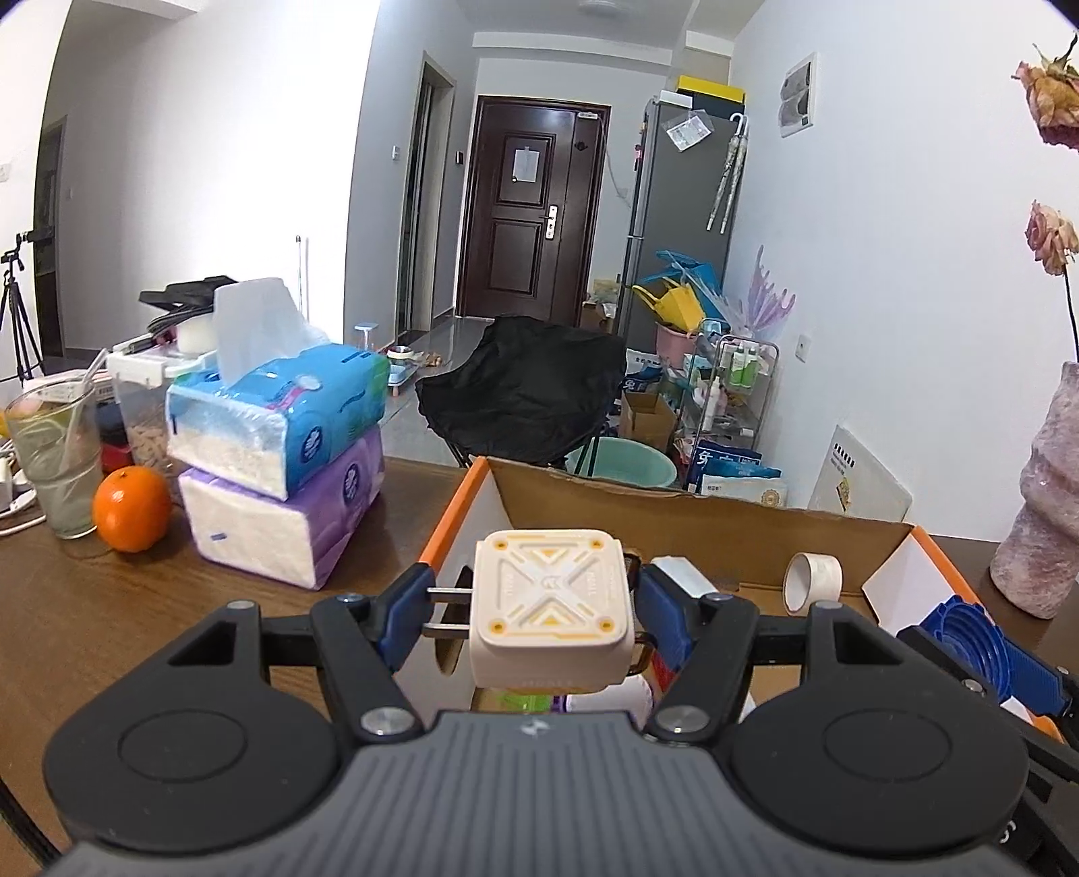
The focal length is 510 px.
Query: If you flipped this picture across its horizontal axis, on which side of the blue tissue pack @ (284,415) would the cream wall charger be: right or left?
(A) left (B) right
Result: (B) right
Query: Pulled directly away from the camera, would the cream wall charger lead the way ahead of the purple tissue pack @ (284,520)?
(A) no (B) yes
Result: (A) no
Query: Which side of the image centre has room free of the purple tissue pack @ (284,520), left or right?
(A) right (B) left
Result: (A) right
Query: To have a horizontal scan of the image reach the cream wall charger before the orange @ (132,510), should it begin at the left or right edge?
(A) left (B) right
Result: (B) right
Query: For a loop over y counting down from height-1 in top-left-origin pixel coordinates, which is reached first, the blue tissue pack @ (284,415) or the cream wall charger?
(A) the cream wall charger (B) the blue tissue pack
Result: (A) the cream wall charger
Query: If detections are sorted by top-left-origin y in ascending order, which comes first, the cream wall charger or the blue tissue pack @ (284,415)?
(A) the blue tissue pack (B) the cream wall charger
Result: (A) the blue tissue pack
